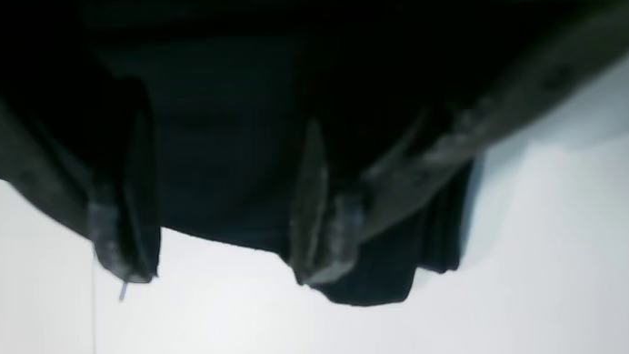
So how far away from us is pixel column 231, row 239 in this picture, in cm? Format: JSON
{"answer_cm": 20.0}
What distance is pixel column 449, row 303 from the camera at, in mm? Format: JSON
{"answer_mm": 167}
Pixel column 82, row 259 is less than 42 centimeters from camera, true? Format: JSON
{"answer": true}
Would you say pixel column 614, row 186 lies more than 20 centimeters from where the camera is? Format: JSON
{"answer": false}
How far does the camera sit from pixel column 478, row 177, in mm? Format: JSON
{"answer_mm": 161}
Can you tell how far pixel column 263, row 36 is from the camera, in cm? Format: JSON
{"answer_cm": 18.0}
